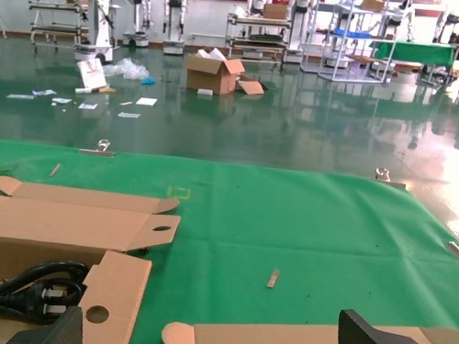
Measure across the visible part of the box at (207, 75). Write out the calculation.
Real size ≈ 56.9 cm
Edge pixels: (187, 73), (236, 78)
Size in the image = √((236 − 187)² + (78 − 73)²) = 49 px
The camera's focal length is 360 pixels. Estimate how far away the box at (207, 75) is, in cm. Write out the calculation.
Distance = focal length × real size / size in the image = 360 × 56.9 / 49 = 418.0 cm
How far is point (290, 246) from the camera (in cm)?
51.5
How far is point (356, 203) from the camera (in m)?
0.640
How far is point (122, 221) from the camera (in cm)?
49.6
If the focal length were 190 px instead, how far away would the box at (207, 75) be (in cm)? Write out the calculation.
Distance = focal length × real size / size in the image = 190 × 56.9 / 49 = 220.6 cm
